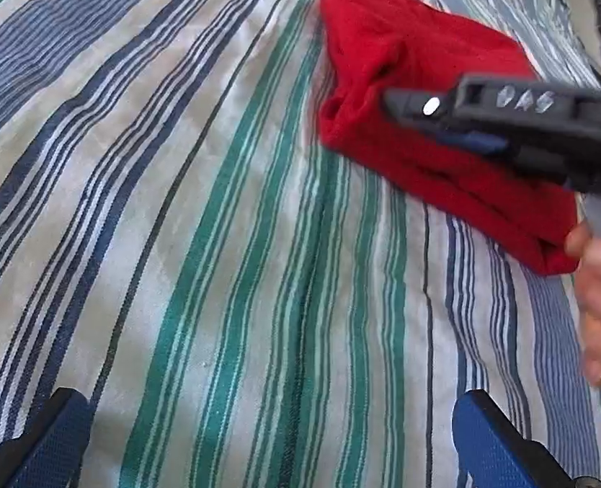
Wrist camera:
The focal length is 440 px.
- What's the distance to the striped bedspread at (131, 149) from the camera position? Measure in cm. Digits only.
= 16.0
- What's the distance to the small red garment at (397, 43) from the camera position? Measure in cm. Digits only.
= 21.8
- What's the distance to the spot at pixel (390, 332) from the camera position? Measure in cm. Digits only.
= 17.1
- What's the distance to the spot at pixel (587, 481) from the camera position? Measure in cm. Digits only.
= 6.5
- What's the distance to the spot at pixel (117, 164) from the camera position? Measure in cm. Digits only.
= 15.4
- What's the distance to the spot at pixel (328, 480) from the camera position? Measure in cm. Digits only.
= 12.6
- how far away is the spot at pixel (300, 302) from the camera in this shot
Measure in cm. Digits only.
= 15.9
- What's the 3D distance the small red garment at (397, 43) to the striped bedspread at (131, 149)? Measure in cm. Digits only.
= 14.8
